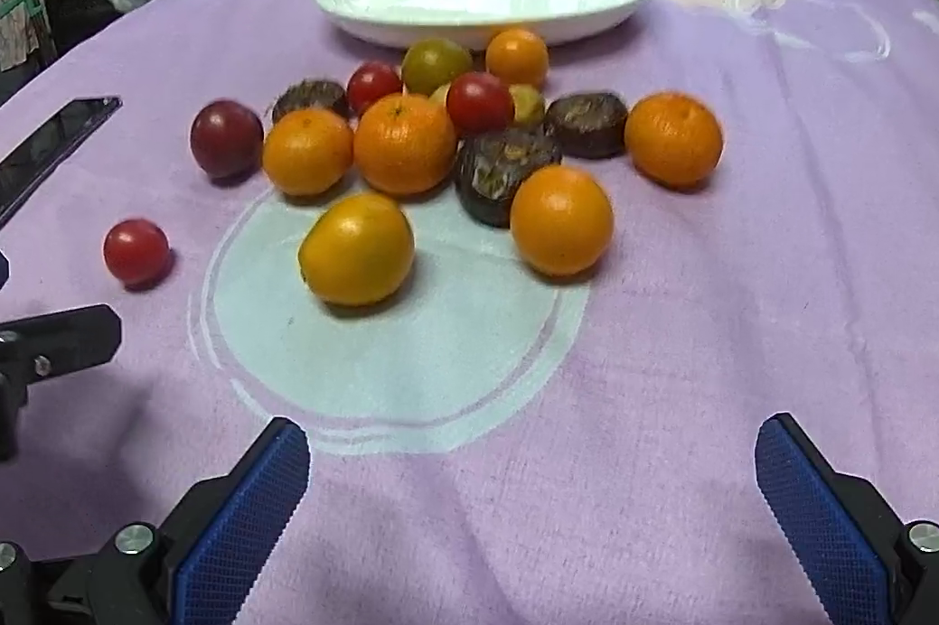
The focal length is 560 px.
(1) The yellow-orange fruit @ column 356, row 247: how wide, in centimeters?
Solution: 4.2 cm
(2) How far is the yellow-orange fruit @ column 356, row 247 to the lone red tomato @ column 135, row 252, in centimeters?
Solution: 10.6 cm
(3) Depth estimate for the dark red tomato @ column 225, row 137, please. [centimeters]
Solution: 22.8 cm
(4) Estimate how far from the lens the lone red tomato @ column 135, row 252 is. [centimeters]
Solution: 18.4 cm
(5) What's the camera's distance to the yellow-orange fruit @ column 356, row 247, in centimeters?
Solution: 17.3 cm
